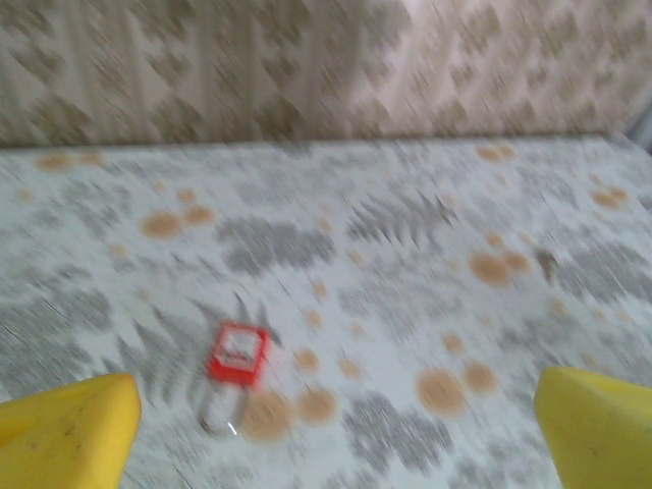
distance from camera to the spot at column 413, row 101 (millimeters) = 618
the spot at column 286, row 422 range from camera (millimeters) = 301
the spot at column 459, row 201 camera range (millimeters) = 536
the spot at column 271, row 82 distance from lens (millimeters) = 541
